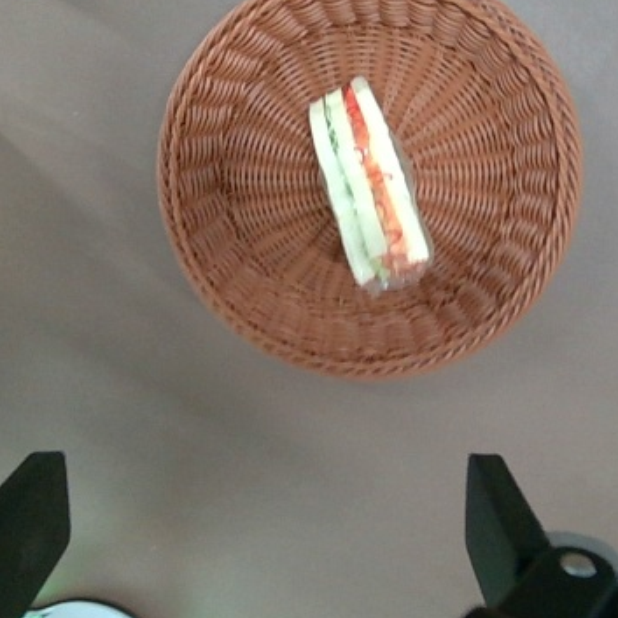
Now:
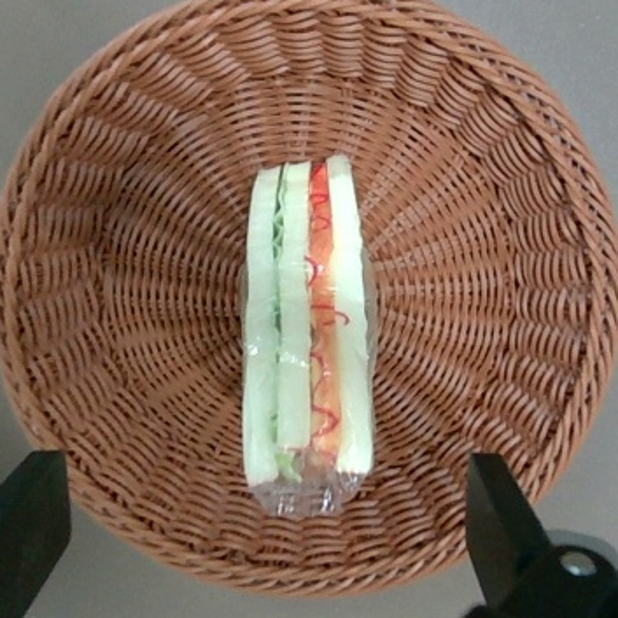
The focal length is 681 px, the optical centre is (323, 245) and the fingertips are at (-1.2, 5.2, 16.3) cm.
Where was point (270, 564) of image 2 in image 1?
[396, 356]
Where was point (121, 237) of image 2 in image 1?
[235, 179]
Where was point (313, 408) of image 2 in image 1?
[384, 232]
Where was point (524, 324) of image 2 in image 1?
[521, 152]
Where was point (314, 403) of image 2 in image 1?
[384, 229]
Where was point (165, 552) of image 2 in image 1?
[328, 366]
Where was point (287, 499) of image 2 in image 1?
[384, 285]
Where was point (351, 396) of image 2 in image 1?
[405, 218]
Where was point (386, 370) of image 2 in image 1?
[435, 210]
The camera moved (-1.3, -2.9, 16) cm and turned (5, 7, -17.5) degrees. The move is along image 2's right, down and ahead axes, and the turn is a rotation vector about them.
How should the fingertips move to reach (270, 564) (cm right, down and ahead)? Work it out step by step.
Same point in image 1: (396, 356)
Lens distortion: small
Without the rotation = (396, 356) rotated by (-5, -7, 17.5) degrees = (268, 421)
Parallax in y = 421 − 564 = -143 px
Pixels from centre = 421 − 245 = 176 px
Depth = (focal length × move down − pixels from centre × move ahead) ÷ parallax = (681 × (-2.9) − 176 × 16) ÷ (-143) = (-1974.9 − 2816) ÷ (-143) = -4790.9 ÷ (-143) = 33.5 cm
Right of the camera = (x − centre x) × depth ÷ focal length = (270 − 323) × 33.5 ÷ 681 = -2.6 cm
Down from the camera = (y − centre y) × depth ÷ focal length = (564 − 245) × 33.5 ÷ 681 = 15.7 cm
From the fingertips = (right, down, depth) − fingertips = (-2.6, 15.7, 33.5) − (-1.2, 5.2, 16.3) = (-1.4, 10.5, 17.2) cm
Between the fingers? no
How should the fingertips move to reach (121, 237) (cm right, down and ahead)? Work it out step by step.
Same point in image 1: (235, 179)
Lens distortion: small
Without the rotation = (235, 179) rotated by (-5, -7, 17.5) degrees = (166, 201)
Parallax in x = 166 − 121 = 45 px
Pixels from centre = 166 − 323 = -157 px
Depth = (focal length × move right − pixels from centre × move ahead) ÷ parallax = (681 × (-1.3) − (-157) × 16) ÷ 45 = (-885.3 − (-2512)) ÷ 45 = 1626.7 ÷ 45 = 36.1 cm
Right of the camera = (x − centre x) × depth ÷ focal length = (121 − 323) × 36.1 ÷ 681 = -10.7 cm
Down from the camera = (y − centre y) × depth ÷ focal length = (237 − 245) × 36.1 ÷ 681 = -0.4 cm
From the fingertips = (right, down, depth) − fingertips = (-10.7, -0.4, 36.1) − (-1.2, 5.2, 16.3) = (-9.5, -5.6, 19.8) cm
Between the fingers? no
